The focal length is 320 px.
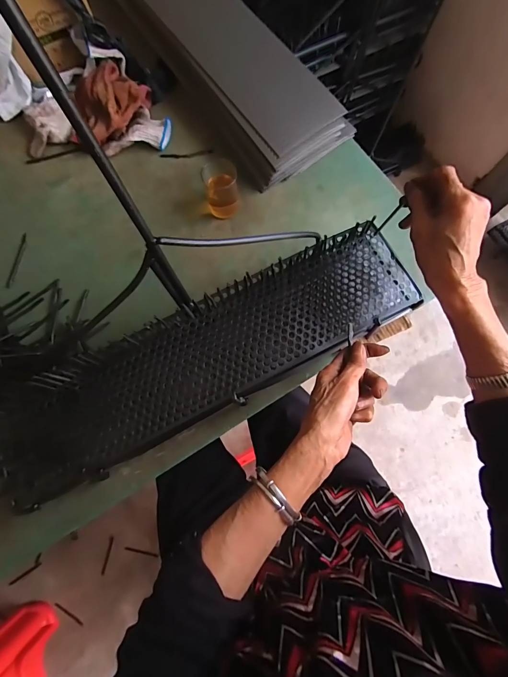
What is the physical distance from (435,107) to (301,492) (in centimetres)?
155.1

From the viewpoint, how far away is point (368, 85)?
101.3 centimetres

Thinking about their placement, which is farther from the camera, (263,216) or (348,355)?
(263,216)

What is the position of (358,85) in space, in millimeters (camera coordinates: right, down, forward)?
(334, -808, 1008)

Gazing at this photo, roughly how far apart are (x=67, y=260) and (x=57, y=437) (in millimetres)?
316

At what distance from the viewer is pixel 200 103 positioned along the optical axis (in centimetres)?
60.7

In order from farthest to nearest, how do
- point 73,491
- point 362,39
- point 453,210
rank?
1. point 362,39
2. point 73,491
3. point 453,210

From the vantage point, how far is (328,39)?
2.820 ft

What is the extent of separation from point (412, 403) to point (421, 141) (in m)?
1.06

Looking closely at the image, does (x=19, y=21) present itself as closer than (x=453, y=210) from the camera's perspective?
Yes

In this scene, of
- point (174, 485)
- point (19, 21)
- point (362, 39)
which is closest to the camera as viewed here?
point (19, 21)

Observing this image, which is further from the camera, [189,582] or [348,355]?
[348,355]

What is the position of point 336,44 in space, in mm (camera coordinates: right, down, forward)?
(229, -813, 874)

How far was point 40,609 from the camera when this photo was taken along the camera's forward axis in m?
0.94

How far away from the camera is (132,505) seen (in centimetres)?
99.4

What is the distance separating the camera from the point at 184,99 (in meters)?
0.62

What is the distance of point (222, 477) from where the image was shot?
569mm

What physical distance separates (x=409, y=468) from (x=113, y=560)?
988 millimetres

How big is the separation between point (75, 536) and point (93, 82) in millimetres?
1165

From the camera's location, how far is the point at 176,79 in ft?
2.07

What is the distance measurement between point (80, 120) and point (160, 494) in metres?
0.55

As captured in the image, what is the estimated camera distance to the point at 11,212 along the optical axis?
1.896ft

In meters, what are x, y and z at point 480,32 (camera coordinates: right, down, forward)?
(0.721, -0.975, 1.007)
